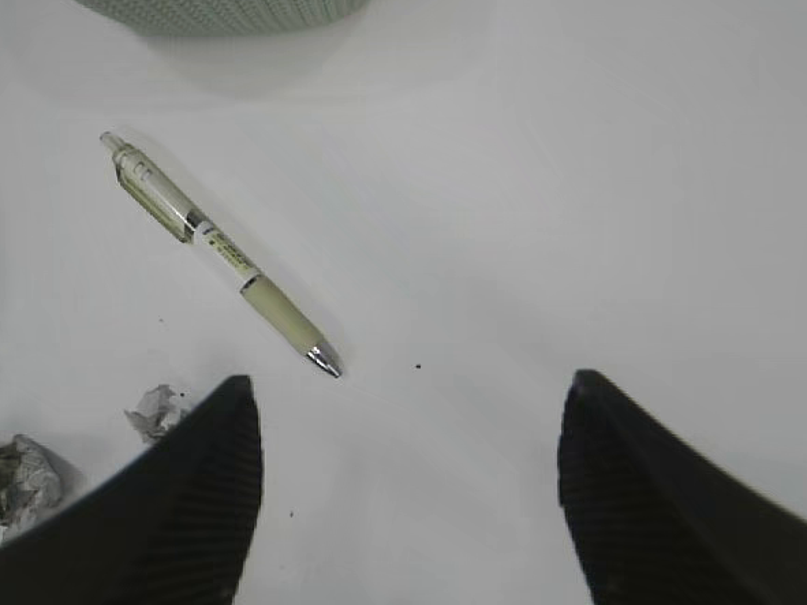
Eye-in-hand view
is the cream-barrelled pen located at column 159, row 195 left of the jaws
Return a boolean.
True

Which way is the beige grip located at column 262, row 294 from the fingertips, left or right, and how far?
Left by 0.058 metres.

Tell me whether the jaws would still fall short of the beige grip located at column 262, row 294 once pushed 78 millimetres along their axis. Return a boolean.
True

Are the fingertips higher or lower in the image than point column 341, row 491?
Higher.

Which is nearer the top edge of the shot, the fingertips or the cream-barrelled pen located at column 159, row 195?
The cream-barrelled pen located at column 159, row 195.

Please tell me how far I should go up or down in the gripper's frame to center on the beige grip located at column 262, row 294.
Down by 0.059 metres.

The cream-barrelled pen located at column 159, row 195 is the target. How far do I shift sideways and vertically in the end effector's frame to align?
Left by 0.102 metres, then down by 0.024 metres.

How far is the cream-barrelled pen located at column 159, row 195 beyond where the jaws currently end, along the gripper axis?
Roughly 0.175 metres.

